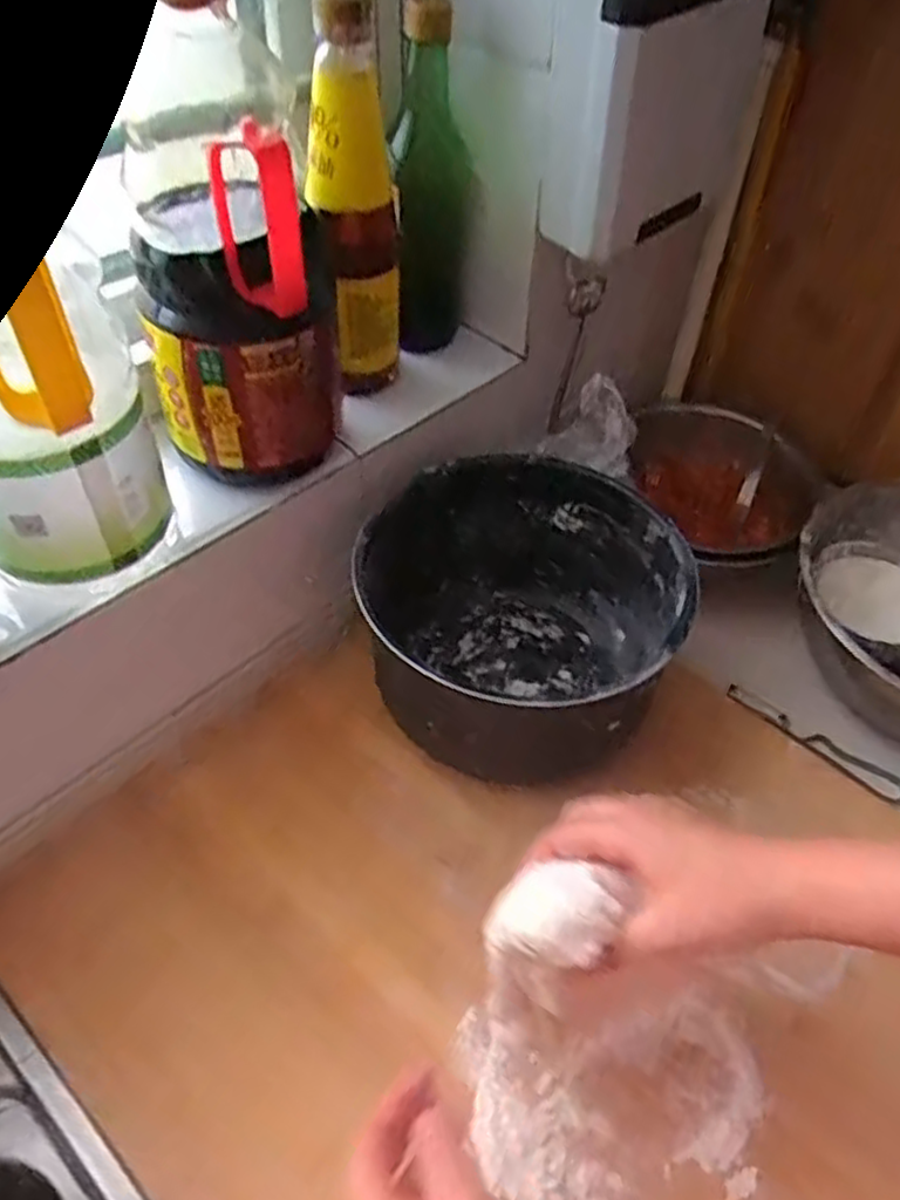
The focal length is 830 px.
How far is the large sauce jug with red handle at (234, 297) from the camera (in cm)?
54.1
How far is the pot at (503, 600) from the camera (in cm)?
64.8
